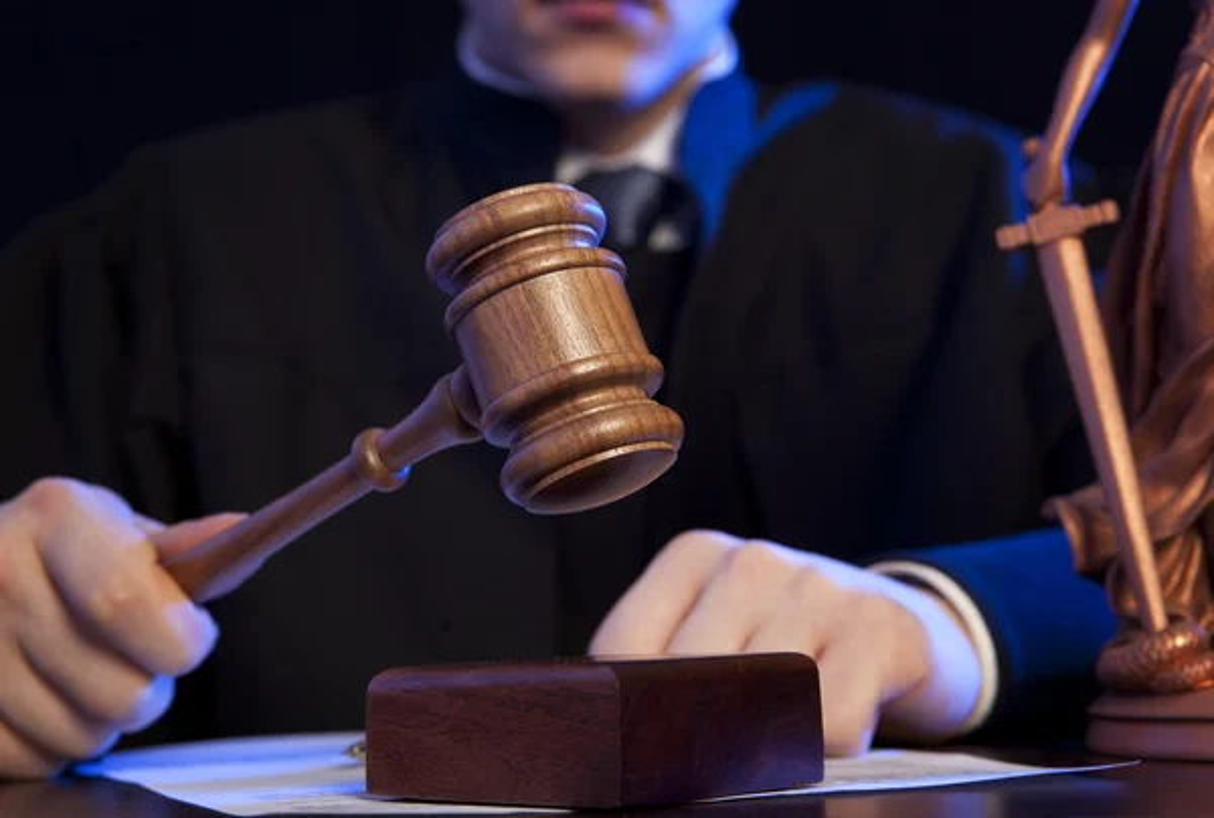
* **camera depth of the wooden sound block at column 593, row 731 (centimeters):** 61.0
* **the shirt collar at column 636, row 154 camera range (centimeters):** 119.0
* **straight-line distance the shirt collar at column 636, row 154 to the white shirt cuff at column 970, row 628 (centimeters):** 43.7
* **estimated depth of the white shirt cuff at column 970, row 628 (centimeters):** 82.2
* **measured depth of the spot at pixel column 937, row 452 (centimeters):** 113.0
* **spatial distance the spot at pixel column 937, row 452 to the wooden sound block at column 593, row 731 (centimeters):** 54.9
